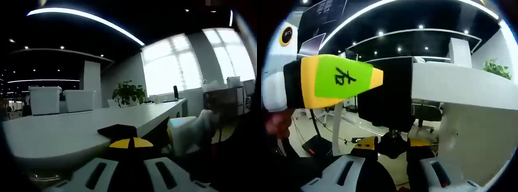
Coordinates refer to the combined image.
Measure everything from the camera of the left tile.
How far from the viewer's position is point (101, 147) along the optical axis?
88 millimetres

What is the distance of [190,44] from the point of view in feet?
5.440

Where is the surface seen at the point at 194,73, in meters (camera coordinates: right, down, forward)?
(1.695, -0.652, 1.748)

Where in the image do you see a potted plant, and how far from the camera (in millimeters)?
(128, 92), 1011 millimeters

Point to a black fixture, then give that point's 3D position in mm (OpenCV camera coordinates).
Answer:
[117,129], at (-22, 53, 130)

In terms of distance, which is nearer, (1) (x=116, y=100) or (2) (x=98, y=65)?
(1) (x=116, y=100)

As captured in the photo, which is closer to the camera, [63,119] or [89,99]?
[63,119]

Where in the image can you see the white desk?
[60,132]

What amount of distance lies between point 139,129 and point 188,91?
226.1cm

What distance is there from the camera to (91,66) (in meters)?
2.995

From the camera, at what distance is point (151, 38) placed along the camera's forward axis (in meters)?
2.469

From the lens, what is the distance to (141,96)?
101.7 centimetres

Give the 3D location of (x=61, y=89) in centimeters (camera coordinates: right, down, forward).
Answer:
(-76.3, -8.4, 68.5)

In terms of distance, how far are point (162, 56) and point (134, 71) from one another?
3.854ft

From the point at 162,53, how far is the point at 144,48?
0.725 metres

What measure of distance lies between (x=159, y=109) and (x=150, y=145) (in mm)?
288

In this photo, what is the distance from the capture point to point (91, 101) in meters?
0.933

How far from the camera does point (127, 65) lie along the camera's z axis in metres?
3.225

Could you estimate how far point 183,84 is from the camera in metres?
1.969

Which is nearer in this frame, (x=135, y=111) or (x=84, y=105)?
(x=135, y=111)
